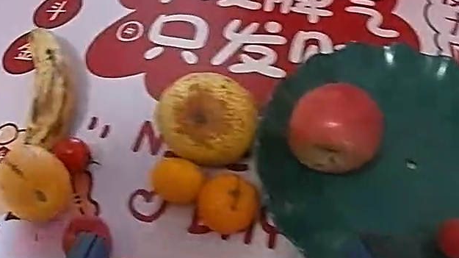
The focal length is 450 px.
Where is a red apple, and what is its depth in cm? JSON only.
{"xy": [335, 125], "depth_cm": 28.7}
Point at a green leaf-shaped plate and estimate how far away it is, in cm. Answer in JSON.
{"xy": [457, 155], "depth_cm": 33.0}
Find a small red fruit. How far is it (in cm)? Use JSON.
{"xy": [457, 238], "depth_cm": 26.4}
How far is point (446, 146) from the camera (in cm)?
33.7
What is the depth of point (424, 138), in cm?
34.1
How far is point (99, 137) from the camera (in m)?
0.35
